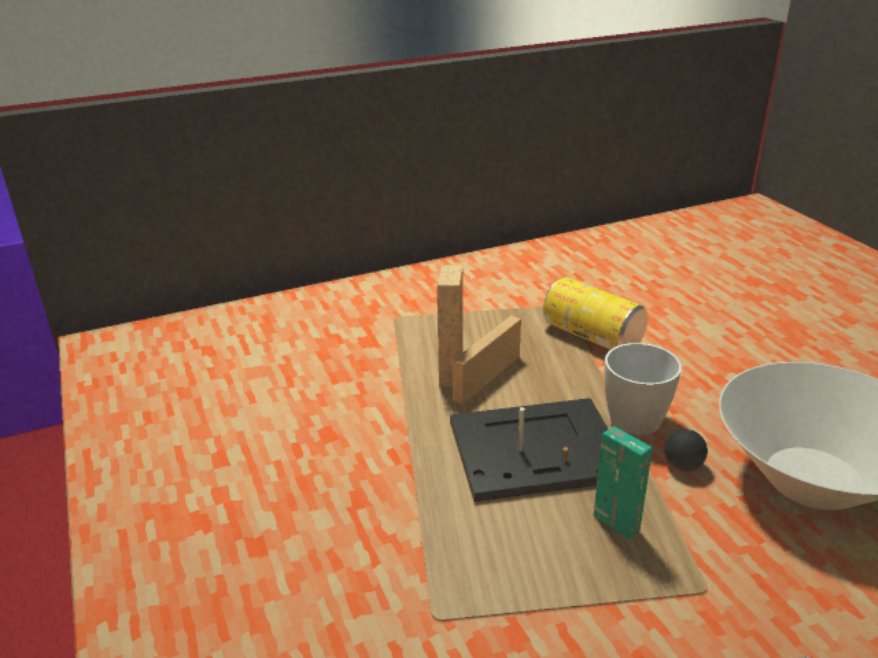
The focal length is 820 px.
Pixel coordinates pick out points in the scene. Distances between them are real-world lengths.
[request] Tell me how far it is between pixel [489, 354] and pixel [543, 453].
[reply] 6.1 inches
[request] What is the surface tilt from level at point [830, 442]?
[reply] 51 degrees
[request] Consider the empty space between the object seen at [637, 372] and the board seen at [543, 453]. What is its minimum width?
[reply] 0.4 inches
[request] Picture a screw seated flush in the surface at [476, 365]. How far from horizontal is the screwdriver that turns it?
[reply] 1 degree
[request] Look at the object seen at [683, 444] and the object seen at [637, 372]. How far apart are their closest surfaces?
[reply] 1.1 inches
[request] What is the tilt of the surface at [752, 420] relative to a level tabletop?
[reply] 52 degrees
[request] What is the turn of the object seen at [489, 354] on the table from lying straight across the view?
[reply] 53 degrees
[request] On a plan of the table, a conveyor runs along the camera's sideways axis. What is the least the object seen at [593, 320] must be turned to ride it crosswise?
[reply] 46 degrees
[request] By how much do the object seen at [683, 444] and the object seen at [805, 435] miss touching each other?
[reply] 1.2 inches
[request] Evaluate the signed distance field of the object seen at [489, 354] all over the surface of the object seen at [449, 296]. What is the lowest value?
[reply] 0.3 inches
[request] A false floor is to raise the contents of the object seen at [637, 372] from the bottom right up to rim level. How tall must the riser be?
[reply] 2.8 inches
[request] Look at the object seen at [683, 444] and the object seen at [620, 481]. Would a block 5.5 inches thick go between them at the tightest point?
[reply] no
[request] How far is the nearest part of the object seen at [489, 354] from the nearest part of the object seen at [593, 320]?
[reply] 2.7 inches
